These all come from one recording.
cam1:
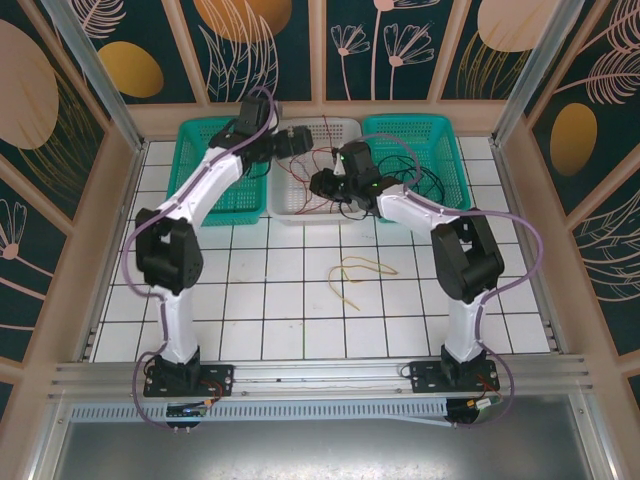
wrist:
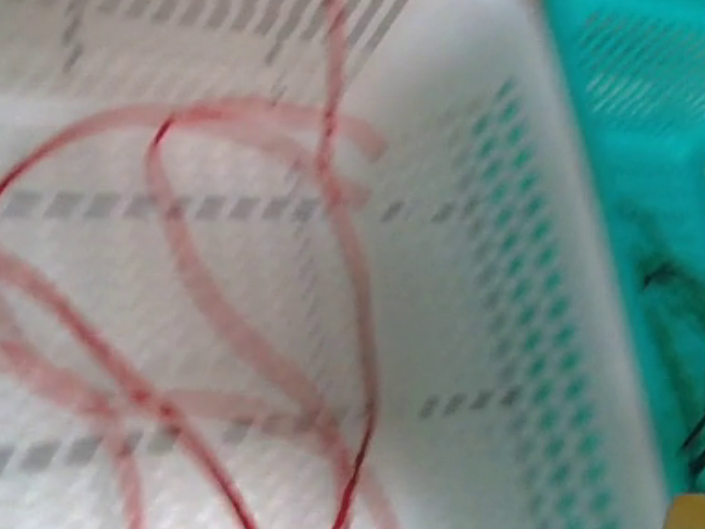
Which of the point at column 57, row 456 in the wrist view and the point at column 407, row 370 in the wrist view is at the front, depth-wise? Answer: point at column 57, row 456 in the wrist view
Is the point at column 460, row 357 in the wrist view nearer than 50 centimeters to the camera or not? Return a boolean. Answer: true
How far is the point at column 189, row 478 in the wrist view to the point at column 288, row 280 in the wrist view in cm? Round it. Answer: 10
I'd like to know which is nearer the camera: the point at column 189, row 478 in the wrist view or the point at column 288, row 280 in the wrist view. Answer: point at column 189, row 478 in the wrist view
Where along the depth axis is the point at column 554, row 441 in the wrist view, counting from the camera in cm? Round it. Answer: 29
